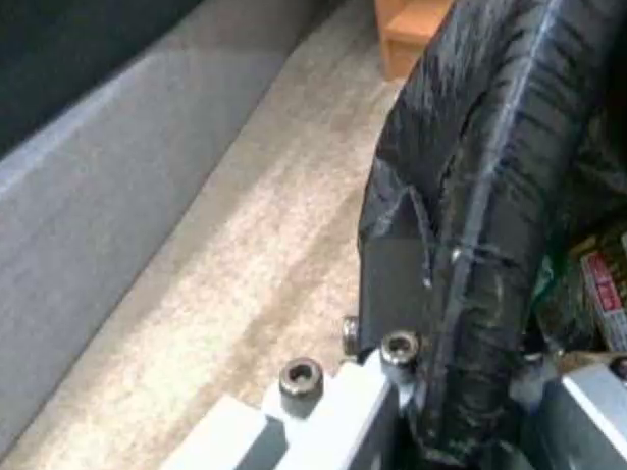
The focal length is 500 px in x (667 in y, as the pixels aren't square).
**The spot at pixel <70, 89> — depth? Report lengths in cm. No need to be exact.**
Around 55 cm.

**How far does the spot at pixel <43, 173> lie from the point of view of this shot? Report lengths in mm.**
Around 528 mm.

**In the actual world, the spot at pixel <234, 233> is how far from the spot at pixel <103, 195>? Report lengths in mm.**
Around 157 mm.

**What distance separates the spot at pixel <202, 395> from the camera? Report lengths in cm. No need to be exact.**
Around 53 cm.

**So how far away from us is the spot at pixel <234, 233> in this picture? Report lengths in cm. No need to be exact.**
Around 67 cm.

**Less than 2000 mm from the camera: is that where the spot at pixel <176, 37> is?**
Yes.

